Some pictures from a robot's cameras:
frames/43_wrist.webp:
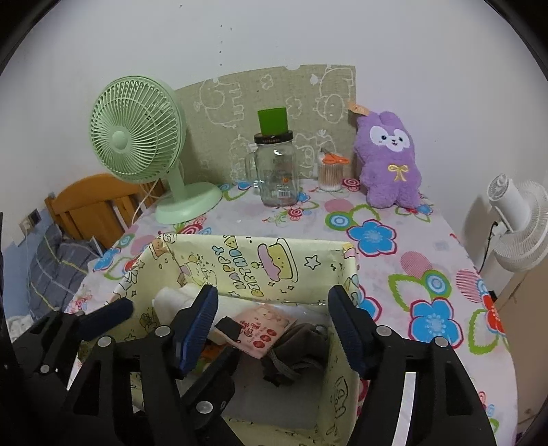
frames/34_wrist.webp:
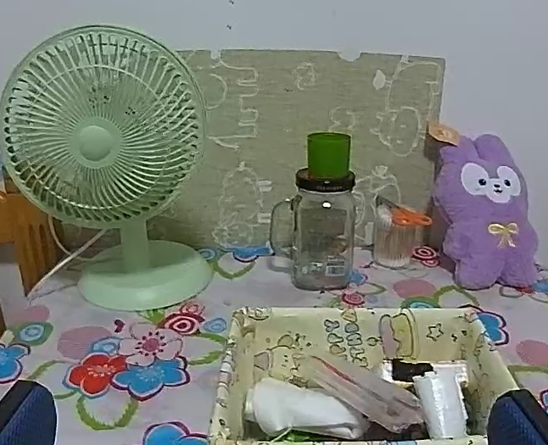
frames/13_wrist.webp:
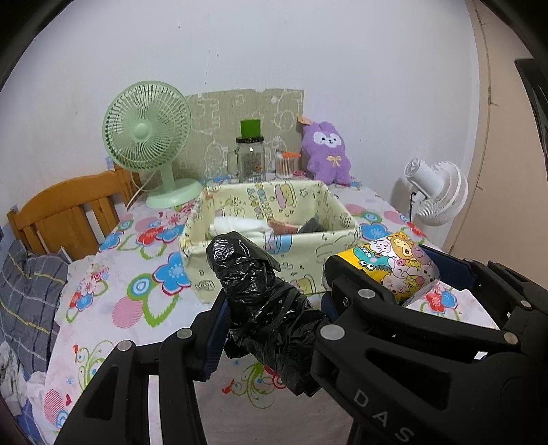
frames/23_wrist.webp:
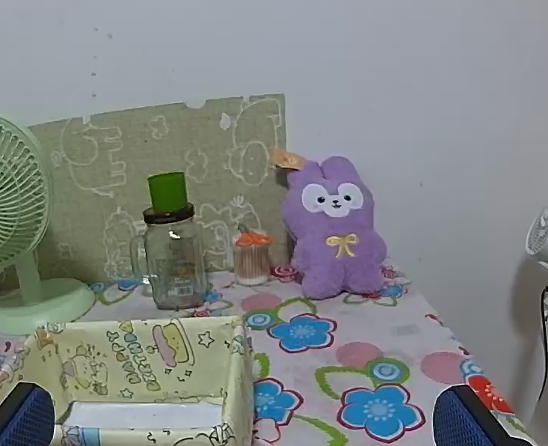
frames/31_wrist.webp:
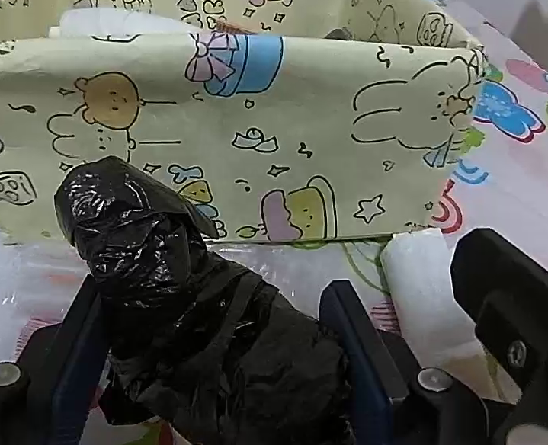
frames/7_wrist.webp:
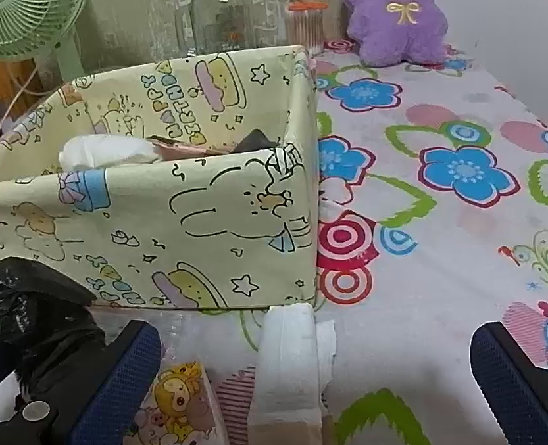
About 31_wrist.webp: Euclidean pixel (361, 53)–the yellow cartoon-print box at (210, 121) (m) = 0.05
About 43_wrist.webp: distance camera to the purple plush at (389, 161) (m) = 0.34
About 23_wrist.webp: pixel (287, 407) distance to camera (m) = 0.41
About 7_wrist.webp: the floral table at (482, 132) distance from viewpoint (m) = 0.33
